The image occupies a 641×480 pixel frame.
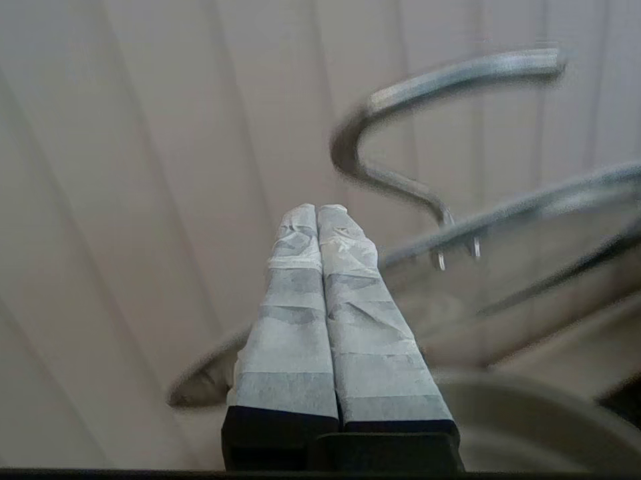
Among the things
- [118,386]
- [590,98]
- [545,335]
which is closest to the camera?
[118,386]

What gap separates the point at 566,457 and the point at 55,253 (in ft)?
1.474

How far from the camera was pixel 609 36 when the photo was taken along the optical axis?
1.385 ft

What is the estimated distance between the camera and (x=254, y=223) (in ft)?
1.172

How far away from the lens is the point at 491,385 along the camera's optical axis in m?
0.410

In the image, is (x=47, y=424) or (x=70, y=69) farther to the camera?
(x=47, y=424)

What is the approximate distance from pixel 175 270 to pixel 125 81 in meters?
0.147

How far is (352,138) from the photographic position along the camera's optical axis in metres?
0.168

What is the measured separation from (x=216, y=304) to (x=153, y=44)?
8.32 inches

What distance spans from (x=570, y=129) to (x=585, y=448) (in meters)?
0.291

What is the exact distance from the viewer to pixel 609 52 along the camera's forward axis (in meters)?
0.429

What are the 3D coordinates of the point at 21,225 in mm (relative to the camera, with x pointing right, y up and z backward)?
(-208, 10, -285)

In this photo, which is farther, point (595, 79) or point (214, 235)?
point (595, 79)

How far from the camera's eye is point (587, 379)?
0.505 metres

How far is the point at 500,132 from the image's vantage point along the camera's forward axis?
41.8 centimetres

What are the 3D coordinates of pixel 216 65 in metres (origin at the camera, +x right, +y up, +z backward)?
(-0.072, 0.120, -0.296)

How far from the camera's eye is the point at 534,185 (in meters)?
0.463

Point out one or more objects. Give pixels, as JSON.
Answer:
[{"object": "wire handle", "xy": [386, 106]}, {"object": "glass", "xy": [520, 279]}]
